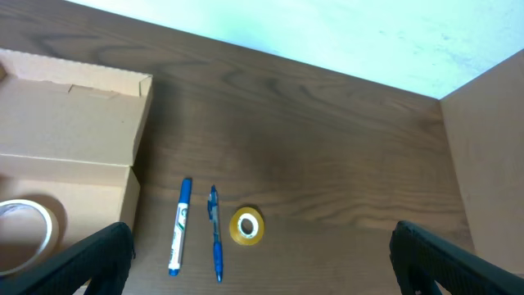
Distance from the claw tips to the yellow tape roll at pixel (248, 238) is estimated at 13.3 inches.
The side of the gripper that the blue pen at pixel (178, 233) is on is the left.
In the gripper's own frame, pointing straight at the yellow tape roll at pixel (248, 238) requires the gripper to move down.
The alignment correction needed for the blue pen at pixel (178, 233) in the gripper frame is 4.8 inches to the left and 8.2 inches down.
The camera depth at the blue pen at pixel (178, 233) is 15.5 inches.
